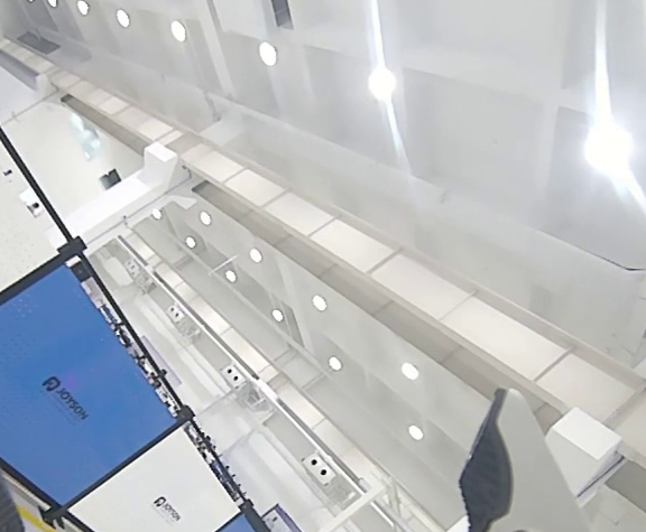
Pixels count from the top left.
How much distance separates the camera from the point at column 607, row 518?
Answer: Roughly 8.49 m.
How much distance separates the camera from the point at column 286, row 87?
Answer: Roughly 12.17 m.
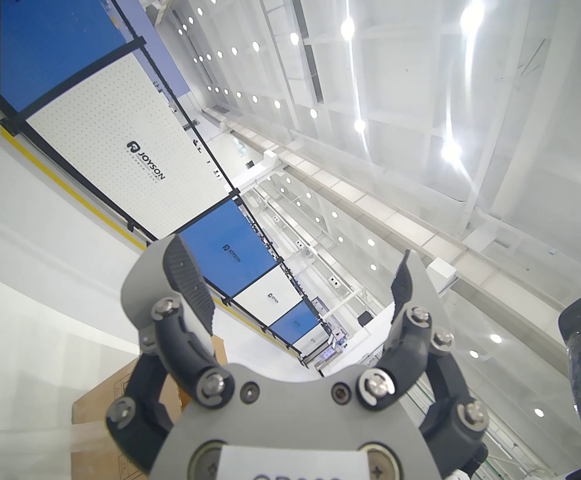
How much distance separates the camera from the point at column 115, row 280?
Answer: Roughly 1.56 m.
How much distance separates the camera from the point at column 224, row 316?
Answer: Roughly 3.10 m.
